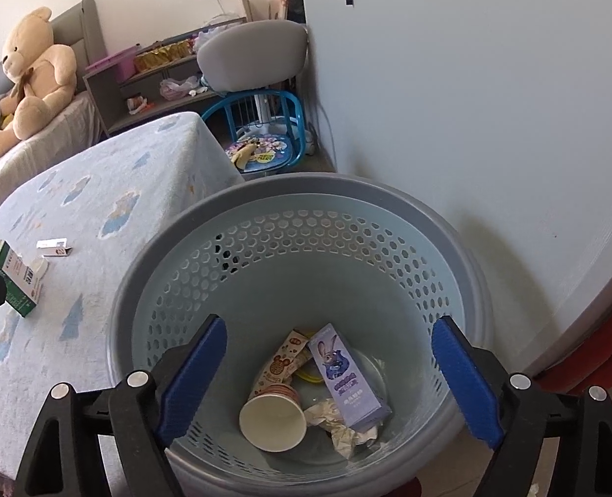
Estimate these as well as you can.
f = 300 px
What's the camera-distance offset of the paper cup seen at 273,418 beyond the spot at pixel 563,223? (Unit: centimeters) Reply in plain English. -> by 13.5 cm
What's the camera-distance offset of the purple cartoon carton seen at 347,381 beyond the spot at pixel 176,359? (Unit: centimeters) Reply in plain English. -> by 23.3 cm
What's the camera-distance offset of the snack wrapper seen at 283,364 beyond the spot at pixel 469,57? (Unit: centimeters) Reply in plain English. -> by 17.6 cm
In this photo, does the grey perforated plastic basket seen at 251,253 lie less than 50 cm from the point the shot was taken from? (Y/N) -> Y
Which sits closer to the camera, the spot at pixel 97,110 or the spot at pixel 100,273, in this frame? Reply in plain English. -> Going with the spot at pixel 100,273.
Please estimate how far the grey perforated plastic basket seen at 251,253 lies from the purple cartoon carton seen at 347,381. (Unit: centimeters) Reply in plain English. -> About 17.7 cm, straight-line.
Depth order question: does the spot at pixel 162,156 come after the spot at pixel 119,412 going away from the camera? (Y/N) -> Y
